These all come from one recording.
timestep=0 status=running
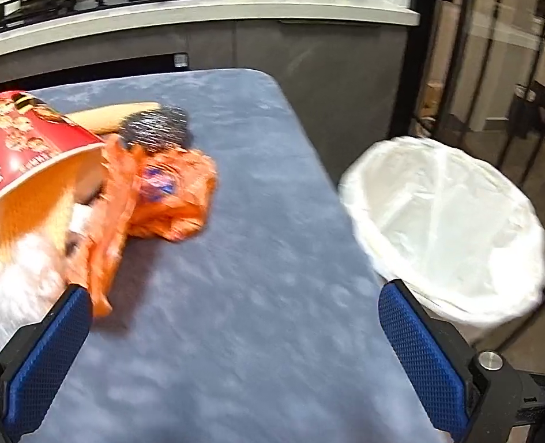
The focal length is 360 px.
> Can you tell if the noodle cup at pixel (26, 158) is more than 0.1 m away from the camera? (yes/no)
yes
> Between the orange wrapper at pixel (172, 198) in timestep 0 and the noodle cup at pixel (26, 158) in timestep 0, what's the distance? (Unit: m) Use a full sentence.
The actual distance between the orange wrapper at pixel (172, 198) in timestep 0 and the noodle cup at pixel (26, 158) in timestep 0 is close to 0.129 m.
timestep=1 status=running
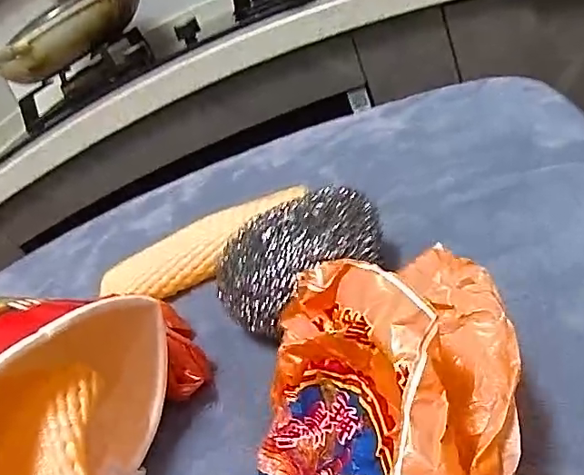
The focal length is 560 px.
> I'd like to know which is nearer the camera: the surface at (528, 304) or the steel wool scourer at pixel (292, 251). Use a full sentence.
Of the surface at (528, 304) and the steel wool scourer at pixel (292, 251), nearest the camera position is the surface at (528, 304).
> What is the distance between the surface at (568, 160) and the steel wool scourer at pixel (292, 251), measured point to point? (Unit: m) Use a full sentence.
The straight-line distance between the surface at (568, 160) and the steel wool scourer at pixel (292, 251) is 0.164 m.
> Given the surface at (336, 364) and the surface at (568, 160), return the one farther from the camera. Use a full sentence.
Out of the surface at (336, 364) and the surface at (568, 160), the one further from the camera is the surface at (568, 160).
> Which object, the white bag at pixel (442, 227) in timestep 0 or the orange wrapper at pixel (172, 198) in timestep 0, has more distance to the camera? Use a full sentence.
Measured from the camera, the farther of the white bag at pixel (442, 227) in timestep 0 and the orange wrapper at pixel (172, 198) in timestep 0 is the white bag.
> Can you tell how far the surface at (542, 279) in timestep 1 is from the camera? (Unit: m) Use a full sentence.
The depth of the surface at (542, 279) in timestep 1 is 0.215 m.
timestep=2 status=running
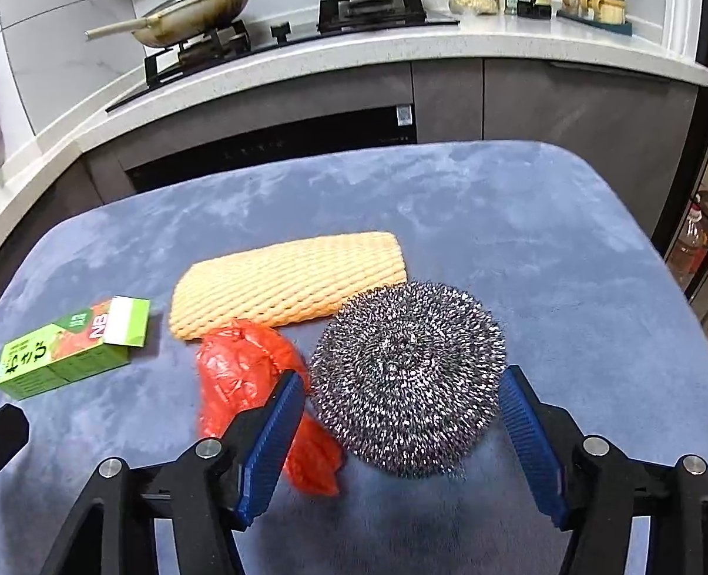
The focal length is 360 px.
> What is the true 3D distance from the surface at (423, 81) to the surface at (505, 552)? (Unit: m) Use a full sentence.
distance from the surface at (423, 81) to the surface at (505, 552) is roughly 0.598 m
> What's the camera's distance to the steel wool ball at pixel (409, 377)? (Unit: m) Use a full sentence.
The camera is separated from the steel wool ball at pixel (409, 377) by 0.125 m.
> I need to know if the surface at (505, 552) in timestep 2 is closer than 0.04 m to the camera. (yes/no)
no
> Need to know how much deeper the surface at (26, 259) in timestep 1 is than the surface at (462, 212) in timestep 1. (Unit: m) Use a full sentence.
Behind the surface at (462, 212) in timestep 1, at a greater camera distance, sits the surface at (26, 259) in timestep 1, by 0.262 m.
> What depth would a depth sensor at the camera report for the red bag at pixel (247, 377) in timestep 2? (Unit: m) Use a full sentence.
The image puts the red bag at pixel (247, 377) in timestep 2 at a depth of 0.134 m.
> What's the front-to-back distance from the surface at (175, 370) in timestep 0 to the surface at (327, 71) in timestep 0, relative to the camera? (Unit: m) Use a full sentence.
Along the viewing axis, the surface at (327, 71) in timestep 0 lies beyond the surface at (175, 370) in timestep 0 by 0.703 m.
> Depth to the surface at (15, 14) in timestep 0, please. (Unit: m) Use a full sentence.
Relative to the camera, the surface at (15, 14) in timestep 0 sits at a depth of 0.757 m.
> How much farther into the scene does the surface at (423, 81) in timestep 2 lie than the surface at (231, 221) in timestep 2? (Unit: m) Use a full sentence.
The additional distance from the camera to the surface at (423, 81) in timestep 2, beyond the surface at (231, 221) in timestep 2, is 0.234 m.
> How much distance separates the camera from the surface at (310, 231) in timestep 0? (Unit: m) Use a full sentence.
Along the camera's viewing axis, the surface at (310, 231) in timestep 0 is 0.321 m out.
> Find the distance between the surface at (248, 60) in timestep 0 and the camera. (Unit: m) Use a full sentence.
From the lens, the surface at (248, 60) in timestep 0 is about 0.850 m away.
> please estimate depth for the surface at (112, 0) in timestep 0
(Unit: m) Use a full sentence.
The distance between the camera and the surface at (112, 0) in timestep 0 comes out to 0.789 m.
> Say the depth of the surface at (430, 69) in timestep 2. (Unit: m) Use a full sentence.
From the look of it, the surface at (430, 69) in timestep 2 is 0.494 m from the camera.
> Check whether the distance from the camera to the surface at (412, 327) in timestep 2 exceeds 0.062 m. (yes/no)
yes
